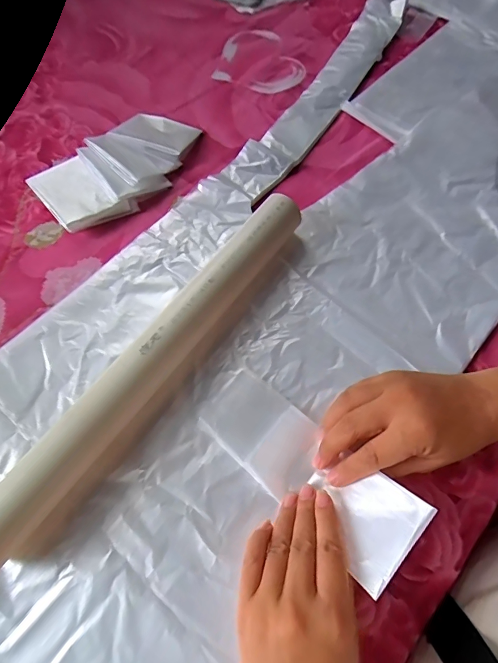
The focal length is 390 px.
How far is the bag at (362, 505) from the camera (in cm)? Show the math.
Edge pixels: (205, 405), (407, 555)
True size: about 18.4 cm
Apparent size = sqrt((407 - 205)^2 + (555 - 405)^2) = 252 px
Depth = focal length * true size / apparent size = 390 * 18.4 / 252 = 28.5 cm
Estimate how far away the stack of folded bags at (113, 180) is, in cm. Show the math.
Edge pixels: (58, 222), (196, 128)
True size: about 17.5 cm
Apparent size = sqrt((196 - 58)^2 + (222 - 128)^2) = 167 px
Depth = focal length * true size / apparent size = 390 * 17.5 / 167 = 40.9 cm
